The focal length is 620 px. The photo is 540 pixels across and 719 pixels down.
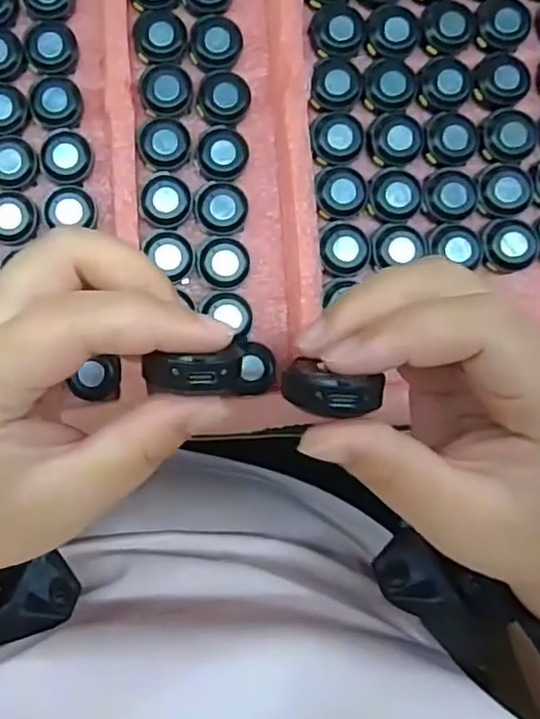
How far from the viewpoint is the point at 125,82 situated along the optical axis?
323 millimetres

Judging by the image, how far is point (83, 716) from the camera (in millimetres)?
215

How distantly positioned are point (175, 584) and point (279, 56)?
0.287m

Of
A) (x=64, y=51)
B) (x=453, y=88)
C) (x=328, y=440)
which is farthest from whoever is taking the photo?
(x=453, y=88)

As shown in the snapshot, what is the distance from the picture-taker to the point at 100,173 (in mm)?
329

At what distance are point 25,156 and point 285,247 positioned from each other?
0.504ft

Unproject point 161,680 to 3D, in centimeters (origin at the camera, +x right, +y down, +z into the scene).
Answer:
(-4.3, 11.8, 23.8)

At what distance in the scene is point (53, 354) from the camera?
0.501ft

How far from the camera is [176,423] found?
0.176 meters

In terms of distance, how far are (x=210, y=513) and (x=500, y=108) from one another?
11.18 inches

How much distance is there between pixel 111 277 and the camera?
0.174 metres

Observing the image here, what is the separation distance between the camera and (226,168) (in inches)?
13.16

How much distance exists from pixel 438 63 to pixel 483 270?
0.120 m

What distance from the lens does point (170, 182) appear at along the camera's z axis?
326 mm

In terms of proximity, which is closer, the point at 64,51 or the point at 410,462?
the point at 410,462

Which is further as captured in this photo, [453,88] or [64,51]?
[453,88]

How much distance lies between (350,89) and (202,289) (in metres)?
0.138

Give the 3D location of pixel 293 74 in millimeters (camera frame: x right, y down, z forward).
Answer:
(11, -161, 340)

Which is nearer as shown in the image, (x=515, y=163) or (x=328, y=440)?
(x=328, y=440)

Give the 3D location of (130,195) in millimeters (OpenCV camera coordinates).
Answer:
(-78, -92, 325)

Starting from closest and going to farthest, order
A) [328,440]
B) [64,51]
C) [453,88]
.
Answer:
1. [328,440]
2. [64,51]
3. [453,88]

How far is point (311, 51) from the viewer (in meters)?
0.347

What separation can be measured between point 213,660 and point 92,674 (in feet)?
0.156
